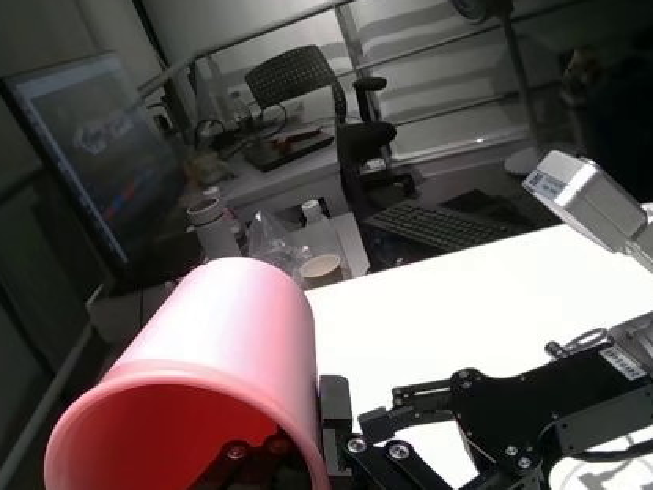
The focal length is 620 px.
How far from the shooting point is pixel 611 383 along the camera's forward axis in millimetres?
330

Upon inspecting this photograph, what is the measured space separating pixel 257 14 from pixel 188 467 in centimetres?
326.6

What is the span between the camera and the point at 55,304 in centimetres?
149.4

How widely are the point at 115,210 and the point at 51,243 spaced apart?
0.994 ft

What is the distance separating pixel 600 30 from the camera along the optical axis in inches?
117.32

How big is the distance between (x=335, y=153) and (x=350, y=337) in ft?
3.205

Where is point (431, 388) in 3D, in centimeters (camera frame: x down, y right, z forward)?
(8.6, 6.2, 37.9)

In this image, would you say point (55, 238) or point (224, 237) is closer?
point (224, 237)

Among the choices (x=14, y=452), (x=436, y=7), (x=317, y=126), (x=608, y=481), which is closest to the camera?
(x=608, y=481)

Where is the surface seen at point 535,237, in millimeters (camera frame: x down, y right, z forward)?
(-10, 247, 752)

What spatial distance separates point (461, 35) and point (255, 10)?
106.4 centimetres

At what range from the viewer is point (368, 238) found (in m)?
1.399

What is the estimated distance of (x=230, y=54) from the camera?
3268 millimetres

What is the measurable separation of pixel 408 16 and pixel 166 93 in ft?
4.192

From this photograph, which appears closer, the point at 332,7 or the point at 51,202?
the point at 51,202

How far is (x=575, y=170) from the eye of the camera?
0.293m

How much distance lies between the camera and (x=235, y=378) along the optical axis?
133mm

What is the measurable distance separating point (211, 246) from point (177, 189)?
1.109 ft

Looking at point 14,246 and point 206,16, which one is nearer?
point 14,246

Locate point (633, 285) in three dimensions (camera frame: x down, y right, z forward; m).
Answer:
(0.038, 0.288, 0.604)

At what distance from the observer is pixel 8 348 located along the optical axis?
1275 mm

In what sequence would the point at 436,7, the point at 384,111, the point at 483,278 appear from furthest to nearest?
the point at 384,111 > the point at 436,7 > the point at 483,278

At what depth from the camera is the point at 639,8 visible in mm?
2896
